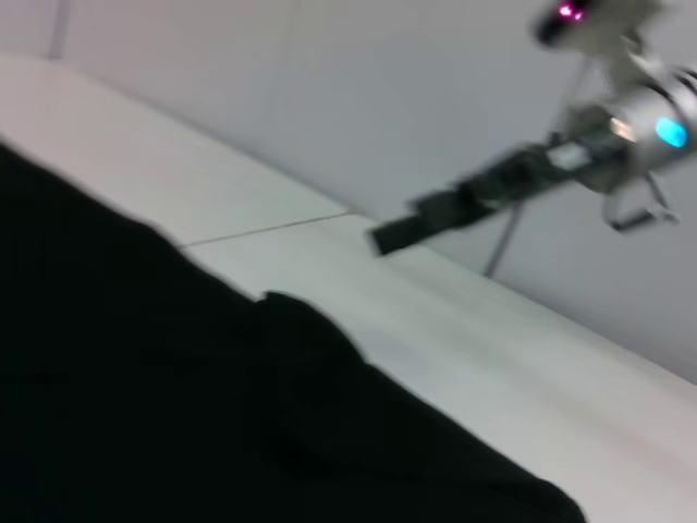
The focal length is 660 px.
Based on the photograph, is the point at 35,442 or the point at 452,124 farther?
the point at 452,124

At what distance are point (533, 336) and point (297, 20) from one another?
53.2cm

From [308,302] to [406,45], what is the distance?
1.447 feet

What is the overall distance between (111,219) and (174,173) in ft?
0.717

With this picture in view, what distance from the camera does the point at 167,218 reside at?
2.101 ft

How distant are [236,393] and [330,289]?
0.239m

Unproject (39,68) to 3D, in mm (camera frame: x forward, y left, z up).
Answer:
(993, 446, 293)

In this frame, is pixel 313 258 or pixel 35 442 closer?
pixel 35 442

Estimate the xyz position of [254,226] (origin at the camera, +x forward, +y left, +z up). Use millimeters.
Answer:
(715, 93, 42)

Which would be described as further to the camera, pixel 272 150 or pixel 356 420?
pixel 272 150

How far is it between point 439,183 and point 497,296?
174mm

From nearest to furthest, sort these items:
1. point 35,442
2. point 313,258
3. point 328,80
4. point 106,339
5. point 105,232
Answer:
point 35,442
point 106,339
point 105,232
point 313,258
point 328,80

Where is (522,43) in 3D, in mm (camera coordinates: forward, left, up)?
(811, -219, 270)

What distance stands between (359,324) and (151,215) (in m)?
0.225

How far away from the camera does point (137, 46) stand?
1.029 metres

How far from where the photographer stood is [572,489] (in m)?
0.460

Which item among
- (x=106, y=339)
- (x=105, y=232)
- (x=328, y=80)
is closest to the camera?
(x=106, y=339)

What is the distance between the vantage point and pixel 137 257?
520 millimetres

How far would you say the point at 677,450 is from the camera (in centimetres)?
58.8

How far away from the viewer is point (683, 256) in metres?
0.791

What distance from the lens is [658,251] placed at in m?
0.798

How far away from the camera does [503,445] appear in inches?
19.01

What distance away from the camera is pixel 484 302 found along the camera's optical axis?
0.774 m
